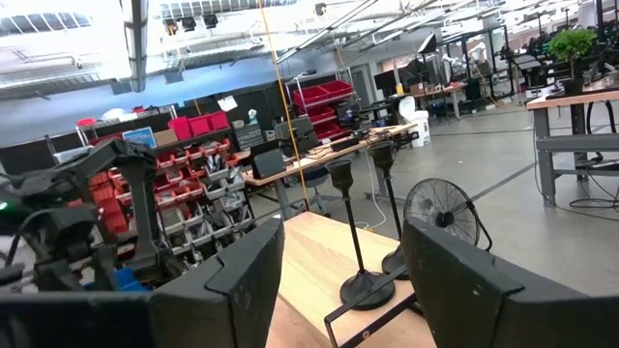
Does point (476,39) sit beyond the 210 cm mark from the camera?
yes
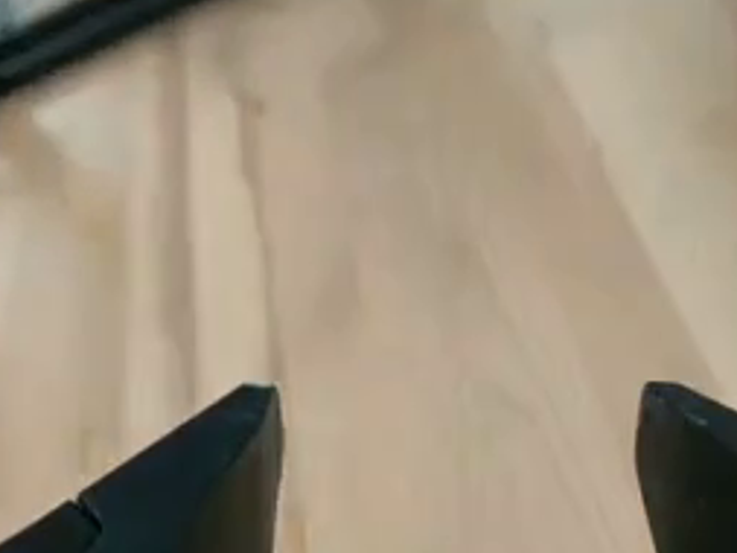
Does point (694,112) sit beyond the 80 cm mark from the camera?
no
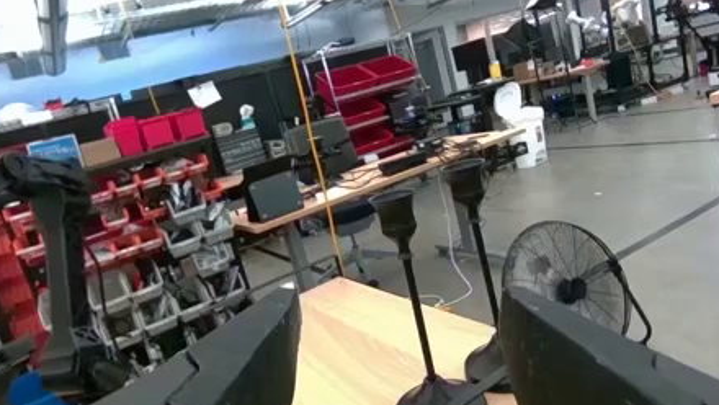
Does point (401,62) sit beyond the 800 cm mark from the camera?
no
